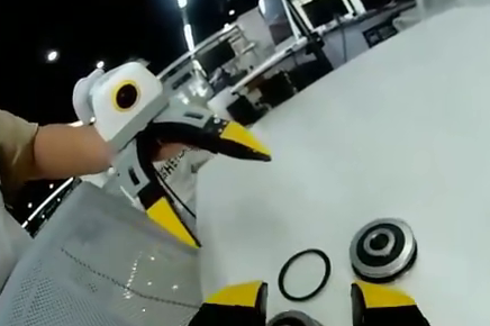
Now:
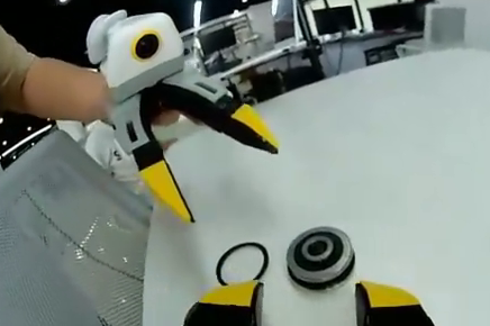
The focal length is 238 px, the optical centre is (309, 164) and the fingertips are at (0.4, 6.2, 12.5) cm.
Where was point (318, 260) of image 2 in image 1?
[382, 254]
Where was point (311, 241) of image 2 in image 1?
[372, 235]
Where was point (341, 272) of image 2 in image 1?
[407, 261]
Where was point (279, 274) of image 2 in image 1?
[344, 275]
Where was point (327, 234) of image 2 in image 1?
[386, 226]
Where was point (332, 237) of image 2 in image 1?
[392, 228]
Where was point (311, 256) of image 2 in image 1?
[375, 251]
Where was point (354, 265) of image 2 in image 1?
[417, 254]
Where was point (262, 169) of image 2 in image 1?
[285, 177]
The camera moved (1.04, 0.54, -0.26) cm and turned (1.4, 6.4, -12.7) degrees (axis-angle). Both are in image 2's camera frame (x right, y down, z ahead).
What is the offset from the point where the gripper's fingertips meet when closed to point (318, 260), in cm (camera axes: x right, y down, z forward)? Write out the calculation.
Same point in image 1: (382, 254)
Lens distortion: too large to triangulate
Depth by eye: about 13.2 cm
Right of the camera: about 0.5 cm
Down from the camera: about 5.6 cm
From the fingertips = (right, down, depth) - fingertips = (0.5, 5.6, 13.2) - (0.4, 6.2, 12.5) = (0.1, -0.6, 0.7) cm
Between the fingers? maybe
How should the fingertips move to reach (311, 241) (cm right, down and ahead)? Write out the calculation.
Same point in image 1: (372, 235)
Lens distortion: too large to triangulate
Depth by eye: about 14.6 cm
Right of the camera: about 0.1 cm
Down from the camera: about 4.9 cm
From the fingertips = (right, down, depth) - fingertips = (0.1, 4.9, 14.6) - (0.4, 6.2, 12.5) = (-0.3, -1.3, 2.1) cm
Between the fingers? no
